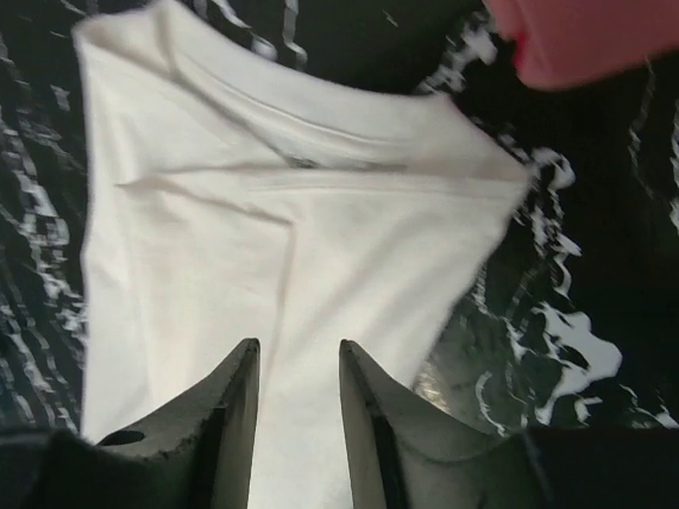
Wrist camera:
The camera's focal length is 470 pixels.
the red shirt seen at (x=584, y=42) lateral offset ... Right by 7.9 centimeters
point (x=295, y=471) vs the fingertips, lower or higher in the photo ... Lower
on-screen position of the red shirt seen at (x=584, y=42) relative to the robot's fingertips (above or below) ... Above
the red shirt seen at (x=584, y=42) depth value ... 12.7 centimeters
